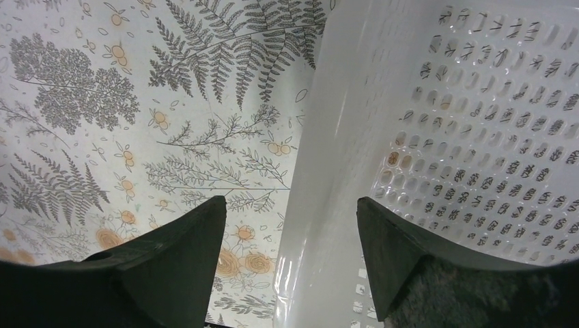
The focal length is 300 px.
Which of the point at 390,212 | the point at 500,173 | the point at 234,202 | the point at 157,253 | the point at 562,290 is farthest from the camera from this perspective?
the point at 234,202

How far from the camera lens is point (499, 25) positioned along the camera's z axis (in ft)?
0.565

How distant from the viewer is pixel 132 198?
0.309 metres

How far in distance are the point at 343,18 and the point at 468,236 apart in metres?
0.192

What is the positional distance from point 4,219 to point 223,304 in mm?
313

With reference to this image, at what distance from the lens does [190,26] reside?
216 millimetres

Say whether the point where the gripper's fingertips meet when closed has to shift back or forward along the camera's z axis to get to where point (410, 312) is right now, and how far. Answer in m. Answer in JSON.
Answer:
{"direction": "back", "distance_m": 0.065}

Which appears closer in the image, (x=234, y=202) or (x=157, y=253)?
(x=157, y=253)

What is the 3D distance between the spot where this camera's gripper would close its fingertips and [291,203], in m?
0.113

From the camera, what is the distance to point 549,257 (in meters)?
0.227

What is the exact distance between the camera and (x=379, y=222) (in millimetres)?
112

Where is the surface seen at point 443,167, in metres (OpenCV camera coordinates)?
(0.111, 0.000, 0.216)

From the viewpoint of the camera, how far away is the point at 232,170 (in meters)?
0.263

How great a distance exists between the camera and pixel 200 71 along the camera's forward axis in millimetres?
230

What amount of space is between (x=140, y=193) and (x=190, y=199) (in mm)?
58

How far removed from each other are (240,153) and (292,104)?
6.4 centimetres

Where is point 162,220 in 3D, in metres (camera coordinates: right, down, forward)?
(-0.138, 0.056, 0.312)

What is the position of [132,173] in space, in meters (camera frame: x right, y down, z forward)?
(-0.161, 0.006, 0.294)

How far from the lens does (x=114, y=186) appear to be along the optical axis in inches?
12.11

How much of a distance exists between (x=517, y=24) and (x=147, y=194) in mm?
329

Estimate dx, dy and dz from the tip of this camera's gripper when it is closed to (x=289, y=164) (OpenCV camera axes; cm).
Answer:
(-0.2, -2.1, 9.7)

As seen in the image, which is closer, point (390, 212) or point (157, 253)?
point (157, 253)

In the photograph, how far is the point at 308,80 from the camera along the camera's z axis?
213 millimetres

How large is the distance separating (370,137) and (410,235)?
0.135m

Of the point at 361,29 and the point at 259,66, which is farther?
the point at 259,66

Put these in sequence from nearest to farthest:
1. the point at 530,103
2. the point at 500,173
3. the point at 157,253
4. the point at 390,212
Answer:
the point at 157,253 → the point at 390,212 → the point at 530,103 → the point at 500,173

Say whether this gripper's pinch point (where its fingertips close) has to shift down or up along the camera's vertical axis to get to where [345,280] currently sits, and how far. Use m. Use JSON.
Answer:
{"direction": "down", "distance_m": 0.091}
